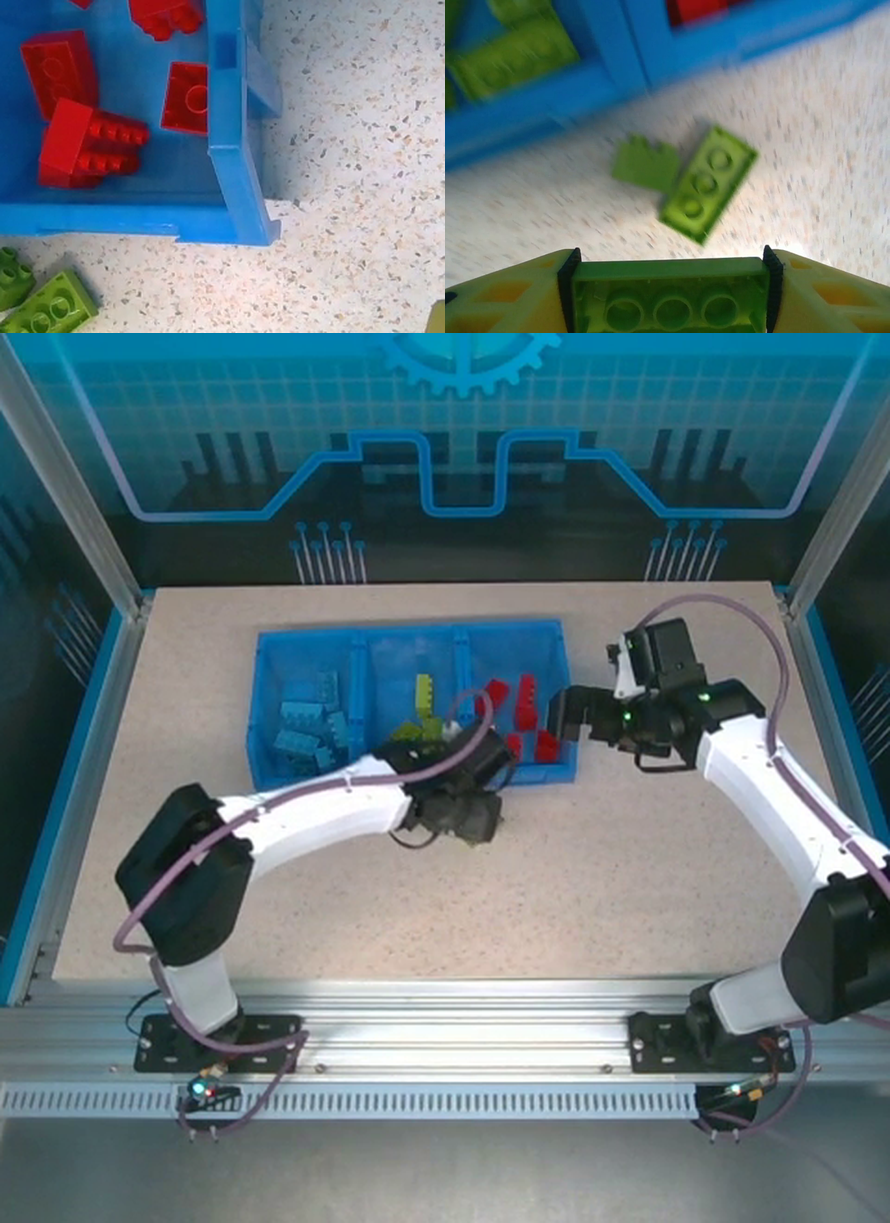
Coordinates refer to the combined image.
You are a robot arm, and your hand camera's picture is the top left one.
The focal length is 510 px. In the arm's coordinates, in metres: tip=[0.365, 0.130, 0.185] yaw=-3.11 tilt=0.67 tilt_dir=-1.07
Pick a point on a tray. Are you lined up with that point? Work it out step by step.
Tray: pixel (128, 217)
Spot straight below the gripper: (289, 248)
Error right in the picture ≈ -0.064 m
Error up in the picture ≈ 0.016 m
Picture right, in the arm's axes = (cos(yaw), sin(yaw)) = (cos(-3.11), sin(-3.11)) = (-1.000, -0.032)
Picture up, in the arm's axes = (-sin(yaw), cos(yaw)) = (0.032, -1.000)
Move = error right × picture right + error up × picture up = -0.064 × (-1.000, -0.032) + 0.016 × (0.032, -1.000) = (0.065, -0.014) m
Target = tip + move = (0.365, 0.130) + (0.065, -0.014) = (0.430, 0.116) m
Length of the move = √(0.065² + (-0.014)²) = 0.066 m
Lined up (within 0.02 m)? 0.066 ≥ 0.02, so no
